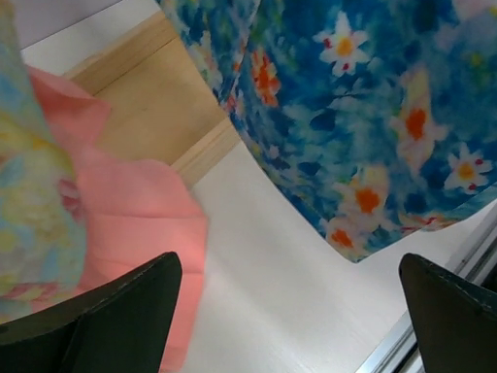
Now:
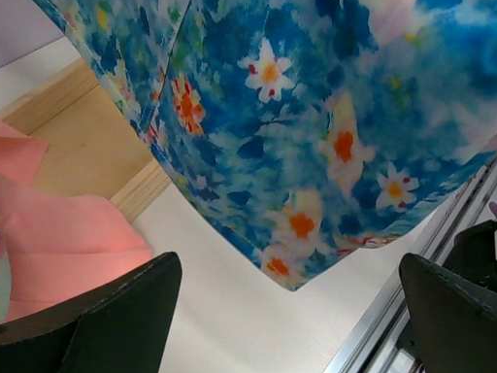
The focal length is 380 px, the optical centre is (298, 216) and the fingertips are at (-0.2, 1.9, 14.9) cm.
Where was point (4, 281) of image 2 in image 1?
[80, 244]
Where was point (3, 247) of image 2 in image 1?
[81, 211]
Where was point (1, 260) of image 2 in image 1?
[78, 224]
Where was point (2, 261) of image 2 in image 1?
[79, 225]
